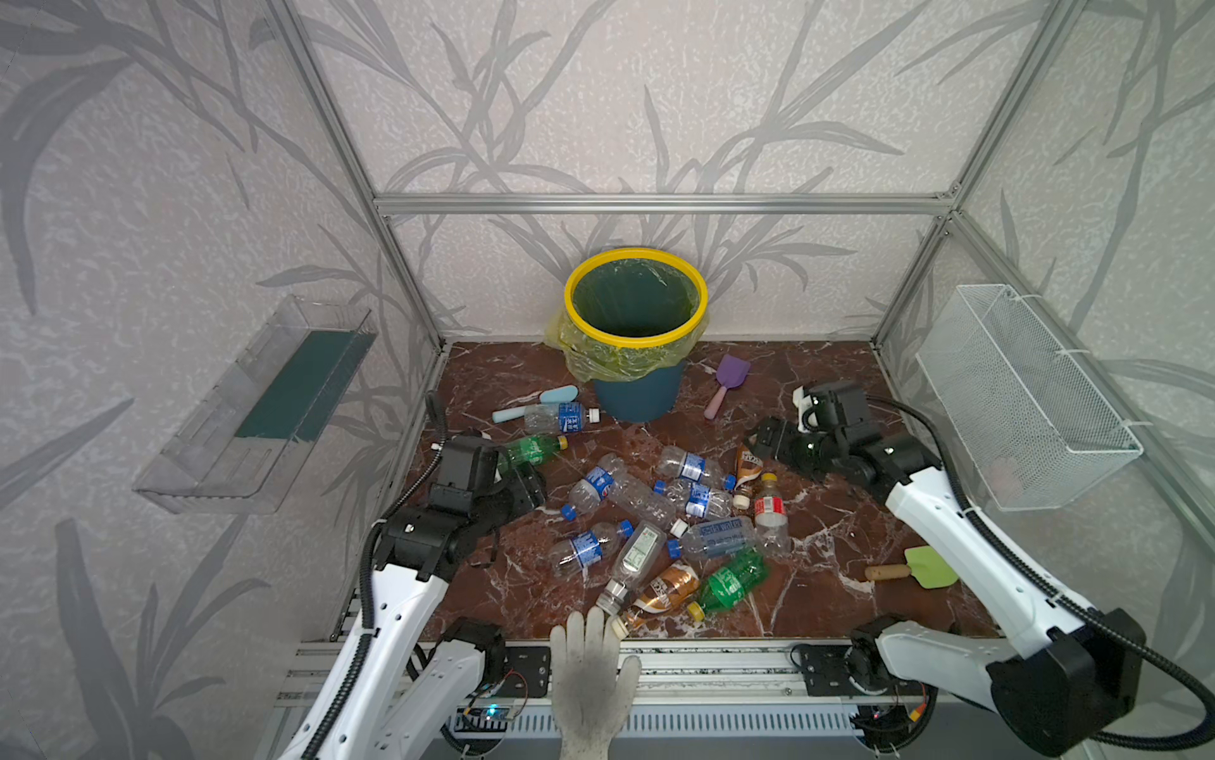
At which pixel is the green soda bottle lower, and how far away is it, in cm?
(726, 589), 78.2 cm
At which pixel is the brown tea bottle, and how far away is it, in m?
(677, 586), 0.790 m
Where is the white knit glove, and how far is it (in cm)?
(586, 665), 75.5 cm
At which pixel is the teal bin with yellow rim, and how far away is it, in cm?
(631, 315), 107.5 cm
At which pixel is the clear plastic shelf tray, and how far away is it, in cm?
(270, 411), 68.2 cm
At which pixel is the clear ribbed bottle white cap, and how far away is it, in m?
(633, 496), 0.880 m
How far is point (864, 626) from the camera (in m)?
0.686
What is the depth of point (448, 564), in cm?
49.0
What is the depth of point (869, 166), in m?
0.939
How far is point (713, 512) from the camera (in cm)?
91.7
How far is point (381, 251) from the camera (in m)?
1.025
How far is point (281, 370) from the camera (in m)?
0.740
